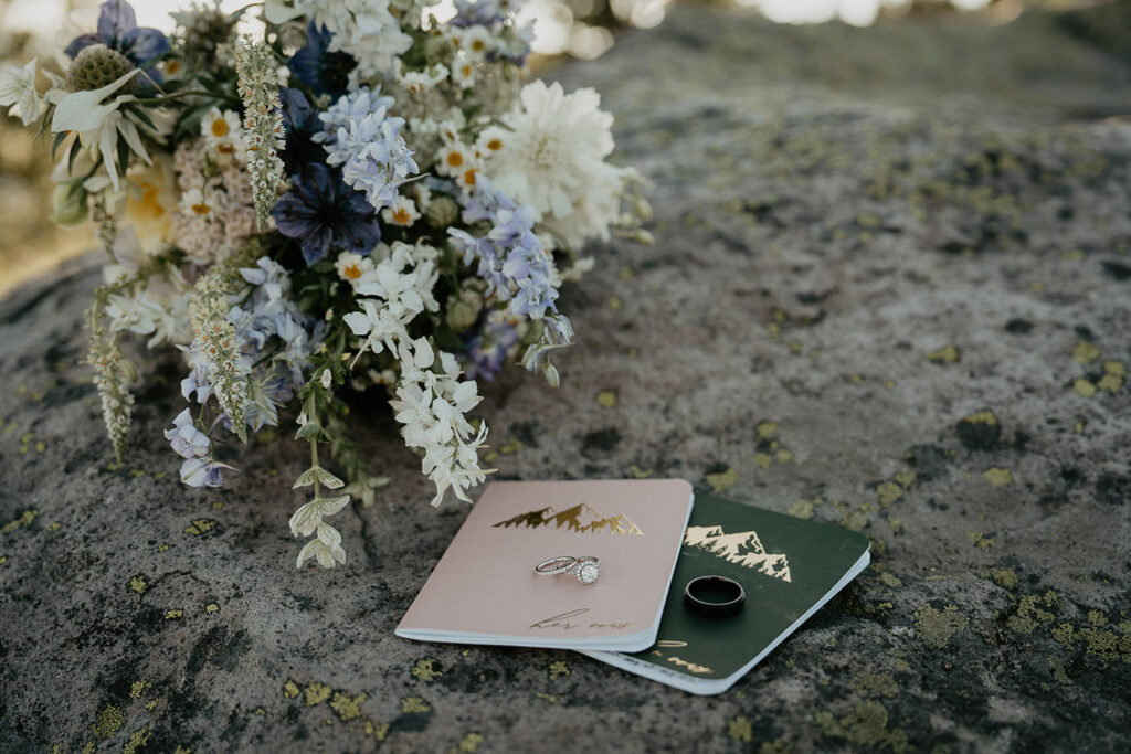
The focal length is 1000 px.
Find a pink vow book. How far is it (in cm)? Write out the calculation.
Location: (543, 533)
Edge pixels: (401, 622), (686, 527)
Span in pixels = sqrt((686 - 401)^2 + (622 - 527)^2) = 300 px
True span ≈ 11.9 cm
Distance from the camera = focal length * true span / span in pixels = 1000 * 11.9 / 300 = 39.7 cm
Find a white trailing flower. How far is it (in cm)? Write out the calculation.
Location: (422, 370)
Edge pixels: (386, 259), (467, 501)
Span in pixels = sqrt((467 - 386)^2 + (501 - 259)^2) = 255 px
True span ≈ 10.0 cm
Distance from the camera = focal length * true span / span in pixels = 1000 * 10.0 / 255 = 39.2 cm
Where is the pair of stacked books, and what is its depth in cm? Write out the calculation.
Location: (630, 577)
Edge pixels: (430, 577), (851, 577)
Span in pixels = 851 - 430 = 421 px
True span ≈ 16.4 cm
Distance from the camera = focal length * true span / span in pixels = 1000 * 16.4 / 421 = 39.0 cm
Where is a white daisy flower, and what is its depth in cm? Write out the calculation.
Location: (560, 160)
Edge pixels: (530, 83), (590, 237)
Span in pixels = sqrt((590 - 530)^2 + (237 - 83)^2) = 165 px
True span ≈ 7.7 cm
Distance from the camera = focal length * true span / span in pixels = 1000 * 7.7 / 165 = 46.7 cm
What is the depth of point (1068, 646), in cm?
36.9
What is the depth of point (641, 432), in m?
0.500
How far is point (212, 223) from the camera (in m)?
0.443
